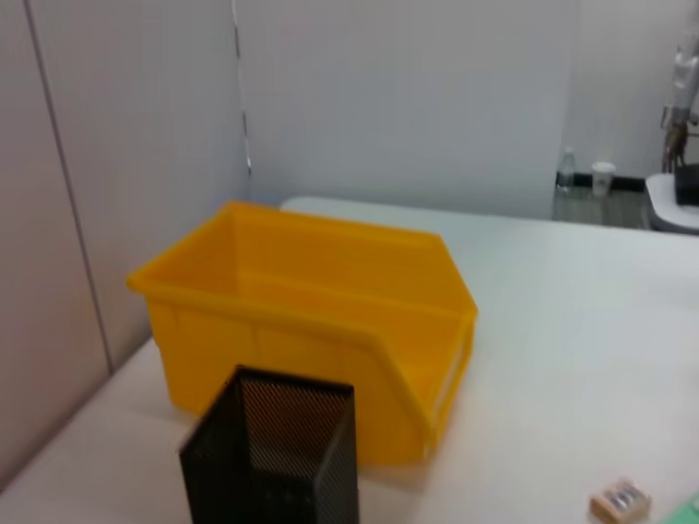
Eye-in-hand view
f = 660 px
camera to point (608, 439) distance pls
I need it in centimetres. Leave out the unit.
48
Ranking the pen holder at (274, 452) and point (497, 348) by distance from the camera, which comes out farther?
point (497, 348)
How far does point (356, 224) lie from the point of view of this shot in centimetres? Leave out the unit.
52
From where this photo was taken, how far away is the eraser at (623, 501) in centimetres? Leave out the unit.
41
